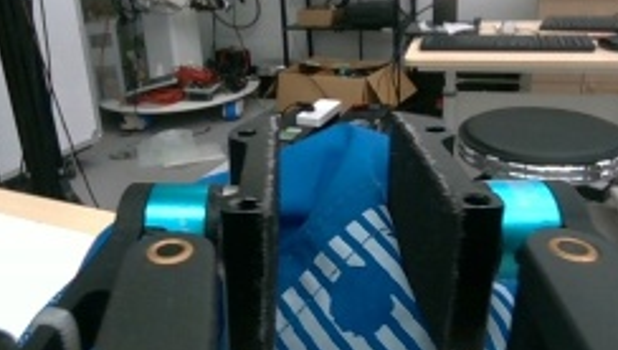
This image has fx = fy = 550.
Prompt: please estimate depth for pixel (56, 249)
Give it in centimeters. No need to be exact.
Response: The camera sees pixel (56, 249) at a depth of 62 centimeters.

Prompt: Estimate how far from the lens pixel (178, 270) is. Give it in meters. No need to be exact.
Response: The camera is separated from pixel (178, 270) by 0.06 meters.

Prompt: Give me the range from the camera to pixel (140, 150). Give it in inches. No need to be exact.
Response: In this image, the depth of pixel (140, 150) is roughly 108 inches.

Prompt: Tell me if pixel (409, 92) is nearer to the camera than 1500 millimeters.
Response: no

